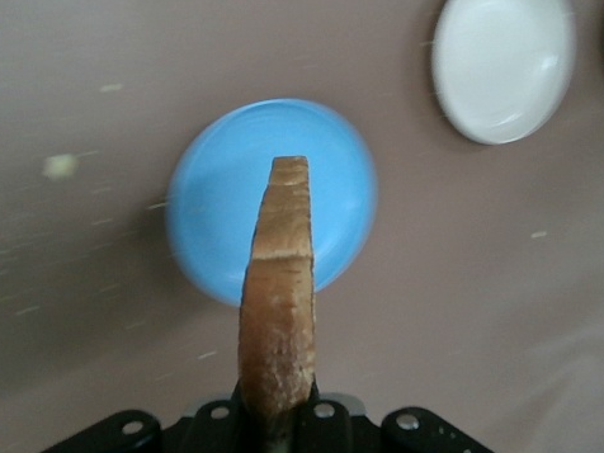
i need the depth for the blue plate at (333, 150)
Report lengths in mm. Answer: Somewhere near 490mm.
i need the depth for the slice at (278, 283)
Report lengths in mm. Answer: Somewhere near 128mm.
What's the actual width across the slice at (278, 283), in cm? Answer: About 1.9cm across.
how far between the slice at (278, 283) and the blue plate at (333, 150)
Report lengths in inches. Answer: About 14.5in.
